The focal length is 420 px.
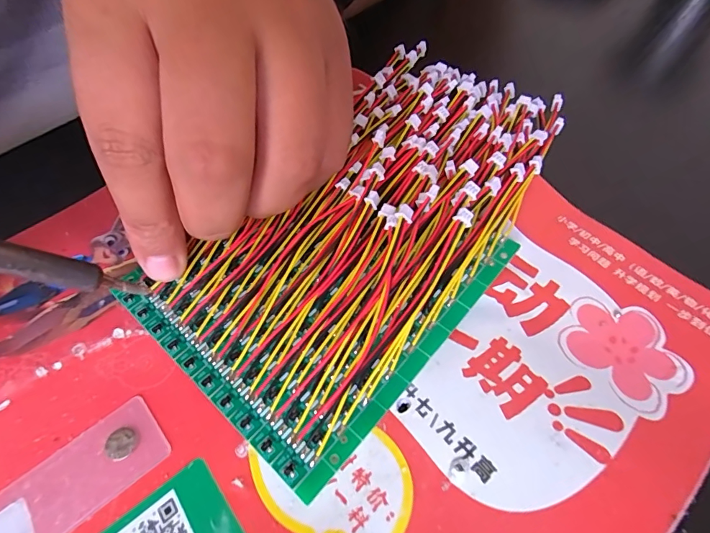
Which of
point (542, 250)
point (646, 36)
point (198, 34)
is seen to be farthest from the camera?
point (646, 36)

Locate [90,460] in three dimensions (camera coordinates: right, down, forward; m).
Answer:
(-0.070, 0.051, 0.108)

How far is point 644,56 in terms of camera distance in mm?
307

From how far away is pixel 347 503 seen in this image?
0.10 metres

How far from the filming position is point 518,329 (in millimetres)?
127

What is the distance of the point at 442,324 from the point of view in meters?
0.13

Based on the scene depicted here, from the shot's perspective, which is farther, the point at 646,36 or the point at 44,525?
the point at 646,36

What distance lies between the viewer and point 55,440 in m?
0.11

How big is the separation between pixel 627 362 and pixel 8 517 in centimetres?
16.9

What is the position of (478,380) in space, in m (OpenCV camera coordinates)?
(0.034, 0.032, 0.116)

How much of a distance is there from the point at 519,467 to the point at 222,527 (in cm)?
7.3

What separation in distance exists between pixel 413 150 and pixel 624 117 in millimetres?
274

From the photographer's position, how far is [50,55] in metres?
0.20

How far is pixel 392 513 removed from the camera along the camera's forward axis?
9.9 cm

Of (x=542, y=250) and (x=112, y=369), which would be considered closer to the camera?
(x=112, y=369)

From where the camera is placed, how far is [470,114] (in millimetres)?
163

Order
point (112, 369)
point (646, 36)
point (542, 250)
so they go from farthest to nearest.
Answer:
1. point (646, 36)
2. point (542, 250)
3. point (112, 369)

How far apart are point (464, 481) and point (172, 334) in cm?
9.2

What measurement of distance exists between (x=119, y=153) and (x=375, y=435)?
0.331 ft

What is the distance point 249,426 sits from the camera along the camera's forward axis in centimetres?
11.0

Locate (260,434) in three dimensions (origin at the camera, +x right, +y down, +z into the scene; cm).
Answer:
(-2.5, 4.4, 10.9)

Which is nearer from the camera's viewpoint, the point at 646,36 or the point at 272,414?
the point at 272,414
